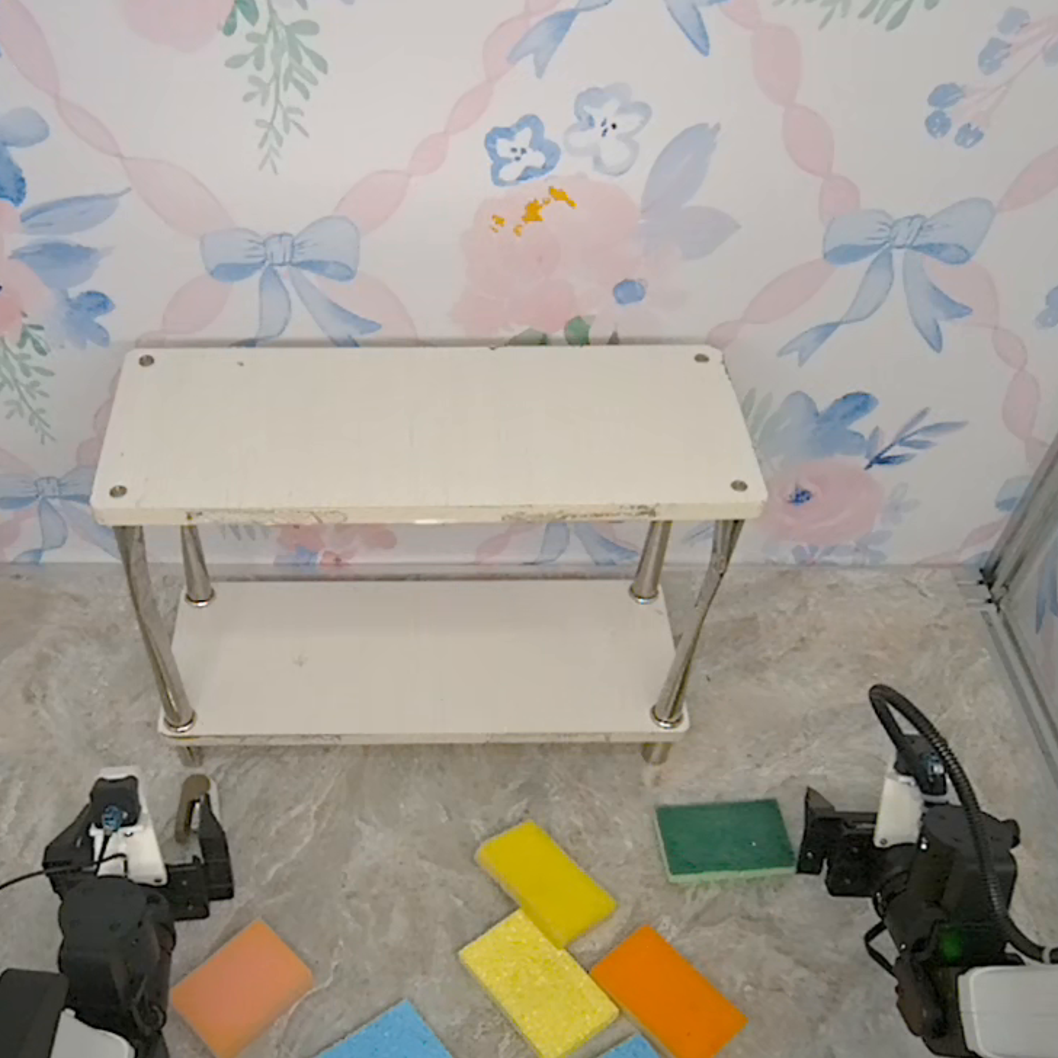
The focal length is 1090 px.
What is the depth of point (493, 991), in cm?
91.2
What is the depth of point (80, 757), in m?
1.07
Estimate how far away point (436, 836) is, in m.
1.02
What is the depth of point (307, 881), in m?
0.99
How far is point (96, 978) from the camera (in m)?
0.69
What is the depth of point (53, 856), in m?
0.82
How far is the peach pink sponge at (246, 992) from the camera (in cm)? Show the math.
Real size ≈ 9.9 cm
Edge pixels: (200, 1034), (291, 949)
Size in pixels = √((291 − 200)² + (1034 − 949)²) = 125 px
Distance = focal length × real size ÷ size in pixels = 1090 × 9.9 ÷ 125 = 86.3 cm
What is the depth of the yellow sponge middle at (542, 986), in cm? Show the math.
Real size ≈ 12.4 cm
Edge pixels: (493, 928), (592, 1044)
Size in pixels = √((592 − 493)² + (1044 − 928)²) = 153 px
Distance = focal length × real size ÷ size in pixels = 1090 × 12.4 ÷ 153 = 88.3 cm
